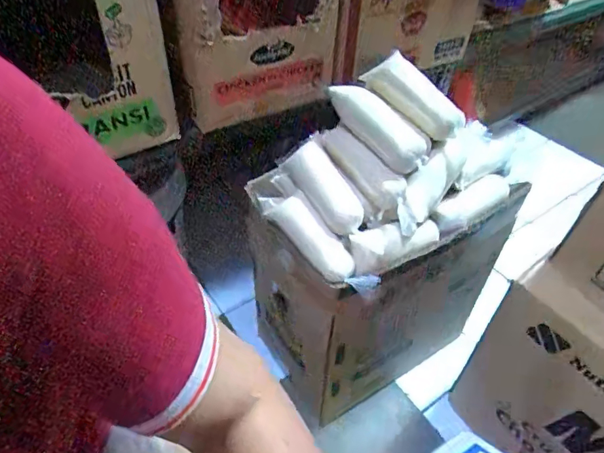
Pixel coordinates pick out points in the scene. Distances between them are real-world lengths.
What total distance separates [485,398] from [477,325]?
1.169ft

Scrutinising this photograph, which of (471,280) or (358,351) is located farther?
(471,280)

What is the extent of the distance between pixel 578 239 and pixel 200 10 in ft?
1.740

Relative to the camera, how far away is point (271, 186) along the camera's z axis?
0.642 meters

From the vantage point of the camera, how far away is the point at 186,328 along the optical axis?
0.256m

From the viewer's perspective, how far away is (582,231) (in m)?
0.551

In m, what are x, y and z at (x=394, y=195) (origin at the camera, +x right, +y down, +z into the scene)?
(0.111, -0.037, 0.546)

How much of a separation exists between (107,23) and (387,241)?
0.398m

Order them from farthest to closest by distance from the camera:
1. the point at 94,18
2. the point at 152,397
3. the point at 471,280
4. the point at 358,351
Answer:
the point at 471,280 → the point at 358,351 → the point at 94,18 → the point at 152,397

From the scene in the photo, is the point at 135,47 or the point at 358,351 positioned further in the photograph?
the point at 358,351

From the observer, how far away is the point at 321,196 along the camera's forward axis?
58.2cm

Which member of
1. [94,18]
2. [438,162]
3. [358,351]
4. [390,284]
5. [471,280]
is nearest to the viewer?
[94,18]

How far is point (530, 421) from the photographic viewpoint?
670mm

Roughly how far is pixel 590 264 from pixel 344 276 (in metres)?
0.299

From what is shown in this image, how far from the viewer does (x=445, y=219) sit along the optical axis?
0.605m

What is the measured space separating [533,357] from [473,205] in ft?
0.756

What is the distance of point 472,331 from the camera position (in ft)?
3.501

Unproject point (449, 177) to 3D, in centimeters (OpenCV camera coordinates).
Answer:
(17.7, -5.9, 54.5)

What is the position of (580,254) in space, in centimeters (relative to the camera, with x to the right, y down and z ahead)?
(34.0, 3.5, 55.8)

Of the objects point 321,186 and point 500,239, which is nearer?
point 321,186

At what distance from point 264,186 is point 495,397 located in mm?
490

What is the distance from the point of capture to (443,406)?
87.1 centimetres

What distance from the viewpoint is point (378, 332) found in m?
0.688
